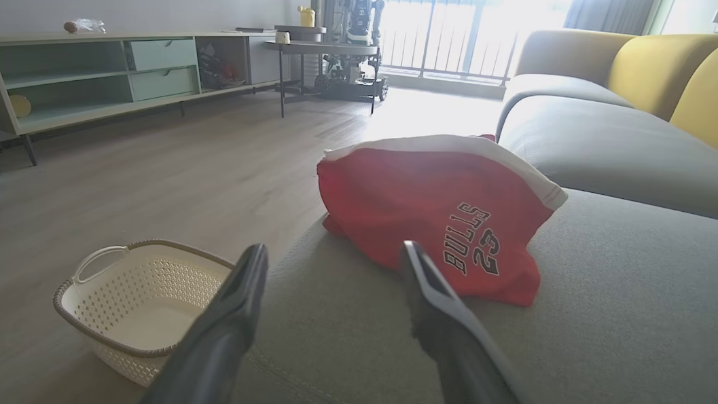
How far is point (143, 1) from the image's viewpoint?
1.637m

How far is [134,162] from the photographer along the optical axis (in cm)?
134.0

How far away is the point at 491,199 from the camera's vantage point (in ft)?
0.951

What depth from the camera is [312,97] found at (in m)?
2.659

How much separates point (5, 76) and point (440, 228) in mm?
1772

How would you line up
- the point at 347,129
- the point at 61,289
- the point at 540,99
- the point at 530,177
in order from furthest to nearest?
the point at 347,129
the point at 540,99
the point at 61,289
the point at 530,177

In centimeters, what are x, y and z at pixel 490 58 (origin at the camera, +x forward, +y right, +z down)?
(303.9, 116.8, -128.4)

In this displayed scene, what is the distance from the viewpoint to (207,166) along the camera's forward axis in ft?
4.453

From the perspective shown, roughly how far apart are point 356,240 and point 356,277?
0.036 metres

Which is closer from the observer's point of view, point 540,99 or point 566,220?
point 566,220

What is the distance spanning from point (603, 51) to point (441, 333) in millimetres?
2607

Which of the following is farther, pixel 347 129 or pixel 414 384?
pixel 347 129

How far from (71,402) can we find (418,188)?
0.653m

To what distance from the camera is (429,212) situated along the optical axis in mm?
282

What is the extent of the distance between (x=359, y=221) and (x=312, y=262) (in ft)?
0.214

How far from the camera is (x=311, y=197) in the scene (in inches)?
46.45

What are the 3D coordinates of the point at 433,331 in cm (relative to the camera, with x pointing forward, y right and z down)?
(8.7, 1.9, 3.3)

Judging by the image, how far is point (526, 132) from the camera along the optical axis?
0.927 metres

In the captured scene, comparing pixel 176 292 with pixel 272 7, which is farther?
pixel 272 7

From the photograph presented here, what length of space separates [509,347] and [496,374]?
211 millimetres

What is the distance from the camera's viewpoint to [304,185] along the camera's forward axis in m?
1.256

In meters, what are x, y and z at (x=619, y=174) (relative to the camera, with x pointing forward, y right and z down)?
(0.672, 0.502, -0.053)

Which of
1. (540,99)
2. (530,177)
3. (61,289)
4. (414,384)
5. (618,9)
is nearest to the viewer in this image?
(414,384)
